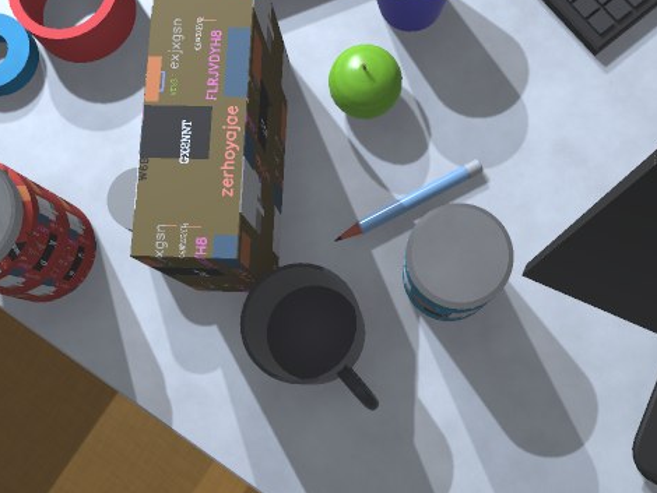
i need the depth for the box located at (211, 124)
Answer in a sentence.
Relative to the camera, the box located at (211, 124) sits at a depth of 49.0 cm.
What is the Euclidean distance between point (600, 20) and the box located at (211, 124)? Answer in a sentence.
The direct distance between point (600, 20) and the box located at (211, 124) works out to 35.8 cm.
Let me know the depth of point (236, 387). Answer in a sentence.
Measured from the camera, point (236, 387) is 63.2 cm away.
